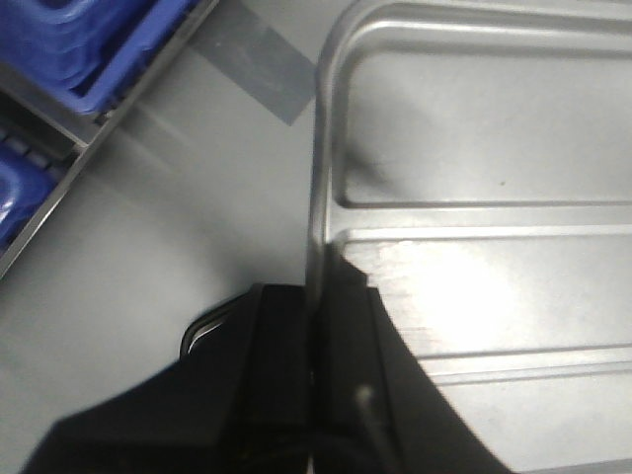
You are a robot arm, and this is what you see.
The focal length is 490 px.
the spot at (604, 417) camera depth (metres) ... 0.180
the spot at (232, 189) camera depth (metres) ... 0.979
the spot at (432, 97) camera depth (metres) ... 0.142
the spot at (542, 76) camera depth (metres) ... 0.148
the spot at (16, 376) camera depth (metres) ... 0.960
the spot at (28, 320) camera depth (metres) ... 0.956
